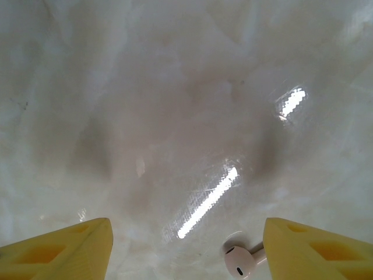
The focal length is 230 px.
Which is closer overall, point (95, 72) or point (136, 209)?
point (95, 72)

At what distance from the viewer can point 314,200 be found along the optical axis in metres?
0.109

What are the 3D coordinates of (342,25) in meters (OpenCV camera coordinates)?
(0.053, -0.040, 0.078)

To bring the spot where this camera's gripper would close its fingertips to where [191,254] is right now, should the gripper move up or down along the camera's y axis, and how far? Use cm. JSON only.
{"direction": "down", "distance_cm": 2.8}

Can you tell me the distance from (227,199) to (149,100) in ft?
0.195

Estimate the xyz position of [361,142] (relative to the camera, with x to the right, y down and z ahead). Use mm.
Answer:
(74, 0, 96)

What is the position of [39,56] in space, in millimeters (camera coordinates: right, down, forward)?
(-56, -33, 86)

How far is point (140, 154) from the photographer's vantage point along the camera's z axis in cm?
10.2

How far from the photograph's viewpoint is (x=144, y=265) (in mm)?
134

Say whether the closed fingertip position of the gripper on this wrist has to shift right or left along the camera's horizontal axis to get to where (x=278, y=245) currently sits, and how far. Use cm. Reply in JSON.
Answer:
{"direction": "right", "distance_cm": 3.2}

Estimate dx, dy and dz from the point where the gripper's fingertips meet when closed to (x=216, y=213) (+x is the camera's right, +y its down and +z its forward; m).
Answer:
(0.015, 0.000, 0.022)

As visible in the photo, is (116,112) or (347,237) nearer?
(347,237)

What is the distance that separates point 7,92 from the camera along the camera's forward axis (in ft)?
0.303

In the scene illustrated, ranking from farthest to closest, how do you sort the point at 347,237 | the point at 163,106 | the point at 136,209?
the point at 136,209
the point at 163,106
the point at 347,237

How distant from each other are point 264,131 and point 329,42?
39 mm

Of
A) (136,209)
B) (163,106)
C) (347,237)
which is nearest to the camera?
(347,237)

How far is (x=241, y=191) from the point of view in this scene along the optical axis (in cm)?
10.9

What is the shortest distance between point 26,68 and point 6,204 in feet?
0.248

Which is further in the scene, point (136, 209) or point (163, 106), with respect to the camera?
point (136, 209)

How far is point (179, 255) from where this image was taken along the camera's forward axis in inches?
5.10

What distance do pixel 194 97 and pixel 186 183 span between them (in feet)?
0.136

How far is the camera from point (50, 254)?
7.2 cm

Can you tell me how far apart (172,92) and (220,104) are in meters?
0.019

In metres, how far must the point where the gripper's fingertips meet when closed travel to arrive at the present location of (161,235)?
0.036

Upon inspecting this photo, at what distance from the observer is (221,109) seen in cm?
9.2

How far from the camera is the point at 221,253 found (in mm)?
127

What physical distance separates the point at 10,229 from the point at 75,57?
0.106 metres
